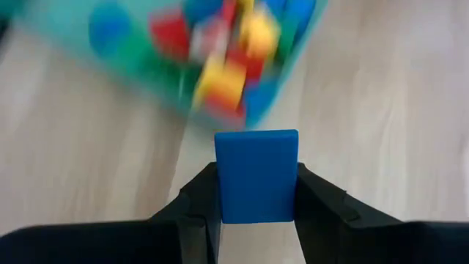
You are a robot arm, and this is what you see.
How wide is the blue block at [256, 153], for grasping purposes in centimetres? About 2.9 cm.
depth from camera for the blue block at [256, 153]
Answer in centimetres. About 8.4 cm.
